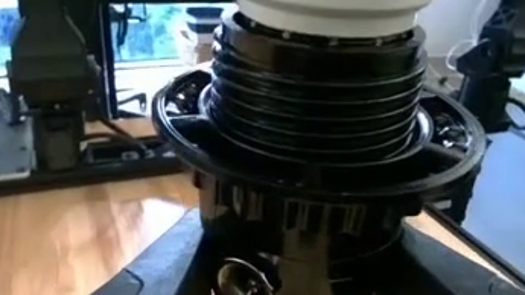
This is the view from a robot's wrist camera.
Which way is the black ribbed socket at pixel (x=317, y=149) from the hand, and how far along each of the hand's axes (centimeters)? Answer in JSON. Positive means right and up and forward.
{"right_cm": 0.2, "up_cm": 3.0, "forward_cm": -2.5}

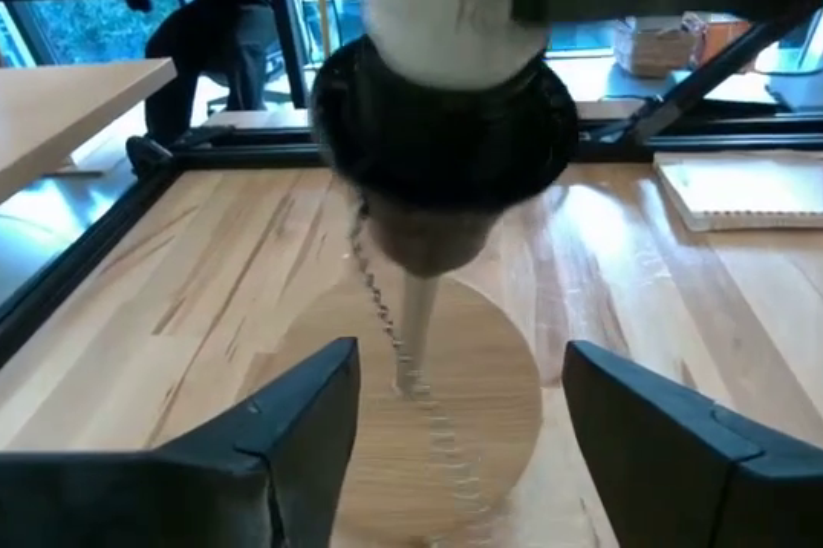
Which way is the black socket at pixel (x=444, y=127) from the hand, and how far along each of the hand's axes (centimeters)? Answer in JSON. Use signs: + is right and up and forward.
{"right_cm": -0.2, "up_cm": 4.8, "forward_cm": 2.5}

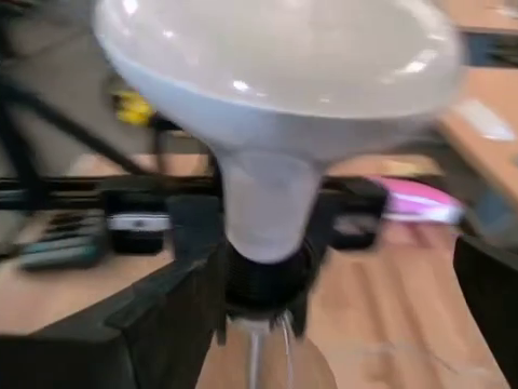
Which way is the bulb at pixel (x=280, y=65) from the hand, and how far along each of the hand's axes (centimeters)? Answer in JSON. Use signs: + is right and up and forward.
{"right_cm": -1.9, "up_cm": 5.5, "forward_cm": 0.6}

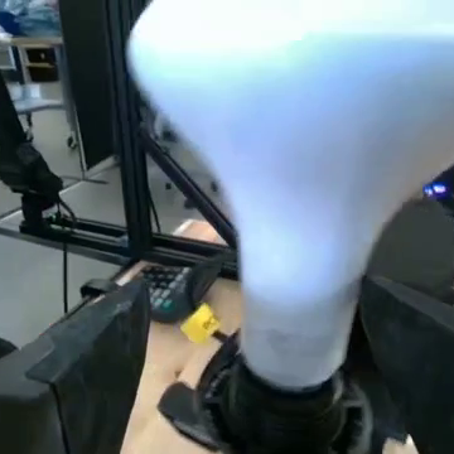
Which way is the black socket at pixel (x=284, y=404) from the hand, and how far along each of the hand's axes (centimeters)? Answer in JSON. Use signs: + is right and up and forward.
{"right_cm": 1.0, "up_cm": -4.0, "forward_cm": 0.3}

